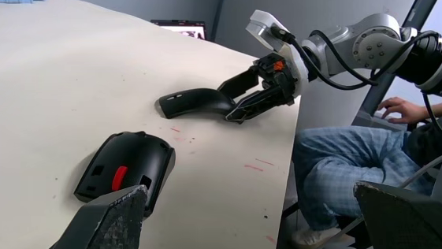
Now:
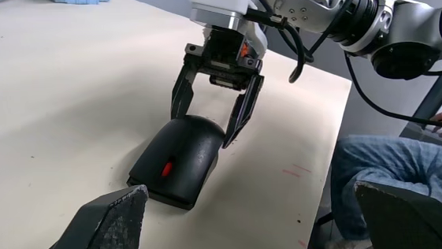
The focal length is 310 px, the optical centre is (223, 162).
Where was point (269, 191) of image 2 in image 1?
[233, 188]
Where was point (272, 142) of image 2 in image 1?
[231, 137]
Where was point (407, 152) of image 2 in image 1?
[359, 139]
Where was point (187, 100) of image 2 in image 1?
moved
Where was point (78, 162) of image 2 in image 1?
[15, 176]
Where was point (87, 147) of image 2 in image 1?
[25, 158]
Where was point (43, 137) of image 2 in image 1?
out of view
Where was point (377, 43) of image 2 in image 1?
moved
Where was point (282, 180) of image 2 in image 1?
[245, 175]
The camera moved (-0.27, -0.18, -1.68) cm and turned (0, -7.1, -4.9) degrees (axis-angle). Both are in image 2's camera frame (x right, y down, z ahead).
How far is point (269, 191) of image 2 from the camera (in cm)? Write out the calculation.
In image 1: (233, 188)
Lens distortion: small
Corrected for the turn = (233, 188) rotated by (0, 7.1, 4.9) degrees = (269, 191)
Disparity in x = 269 - 269 = 0 px, too small to triangulate
Depth by eye ≈ 29.7 cm
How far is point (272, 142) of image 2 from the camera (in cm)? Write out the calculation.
In image 1: (231, 137)
Lens distortion: small
Corrected for the turn = (231, 137) rotated by (0, 7.1, 4.9) degrees = (272, 139)
Disparity in y = 139 - 142 = -3 px, too small to triangulate
Depth by eye ≈ 38.1 cm
